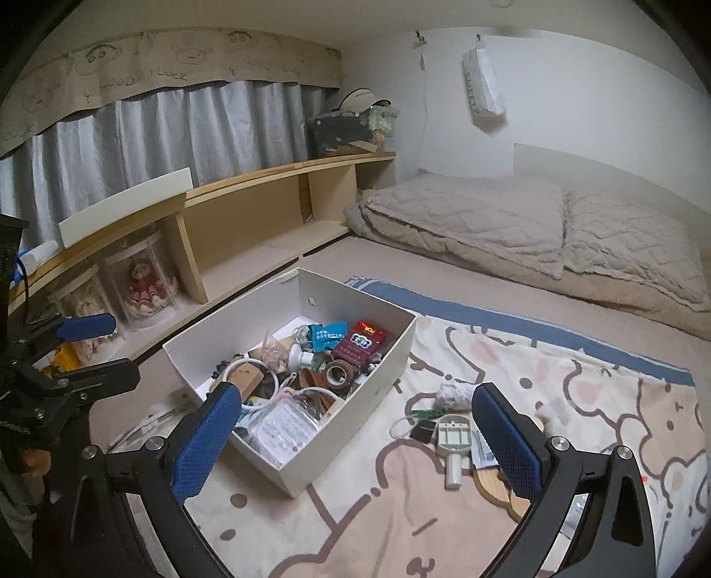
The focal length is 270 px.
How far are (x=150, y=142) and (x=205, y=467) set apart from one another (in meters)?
0.97

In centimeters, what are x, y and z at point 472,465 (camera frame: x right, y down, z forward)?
(15.1, 21.1, 29.8)

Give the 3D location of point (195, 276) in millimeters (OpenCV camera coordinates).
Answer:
(-397, -72, 585)

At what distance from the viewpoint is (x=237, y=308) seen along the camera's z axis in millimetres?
436

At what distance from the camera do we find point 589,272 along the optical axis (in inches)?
23.51

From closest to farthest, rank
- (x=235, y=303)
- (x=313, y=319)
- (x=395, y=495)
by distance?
1. (x=395, y=495)
2. (x=235, y=303)
3. (x=313, y=319)

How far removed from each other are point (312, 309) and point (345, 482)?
353 mm

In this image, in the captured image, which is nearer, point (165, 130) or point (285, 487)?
point (285, 487)

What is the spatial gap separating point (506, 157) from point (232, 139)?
1084mm

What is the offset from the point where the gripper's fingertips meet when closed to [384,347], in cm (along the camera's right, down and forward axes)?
(4.3, 3.4, 33.3)

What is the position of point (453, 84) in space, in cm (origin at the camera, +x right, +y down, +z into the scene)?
(40.9, -94.8, 83.5)

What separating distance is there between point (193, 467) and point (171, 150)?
0.97 meters

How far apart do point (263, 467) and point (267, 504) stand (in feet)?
0.23

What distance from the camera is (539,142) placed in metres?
0.77

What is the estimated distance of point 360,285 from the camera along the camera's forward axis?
27.58 inches

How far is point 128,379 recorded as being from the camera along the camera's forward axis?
0.11 metres

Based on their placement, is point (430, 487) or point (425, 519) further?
point (430, 487)

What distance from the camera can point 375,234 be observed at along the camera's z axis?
3.172ft

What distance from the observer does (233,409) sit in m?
0.10

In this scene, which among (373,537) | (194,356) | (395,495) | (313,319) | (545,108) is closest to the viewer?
(373,537)

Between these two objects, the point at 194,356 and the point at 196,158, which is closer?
the point at 194,356

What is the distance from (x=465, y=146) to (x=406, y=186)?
36.8cm

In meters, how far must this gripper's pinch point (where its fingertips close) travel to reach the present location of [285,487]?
0.21

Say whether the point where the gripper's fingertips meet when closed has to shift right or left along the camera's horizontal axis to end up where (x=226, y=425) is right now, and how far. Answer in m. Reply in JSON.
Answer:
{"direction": "left", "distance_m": 0.052}

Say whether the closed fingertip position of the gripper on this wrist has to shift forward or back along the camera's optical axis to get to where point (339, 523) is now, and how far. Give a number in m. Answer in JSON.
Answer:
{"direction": "forward", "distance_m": 0.117}

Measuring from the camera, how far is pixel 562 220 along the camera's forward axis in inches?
27.25

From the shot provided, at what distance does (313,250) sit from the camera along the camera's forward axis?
935mm
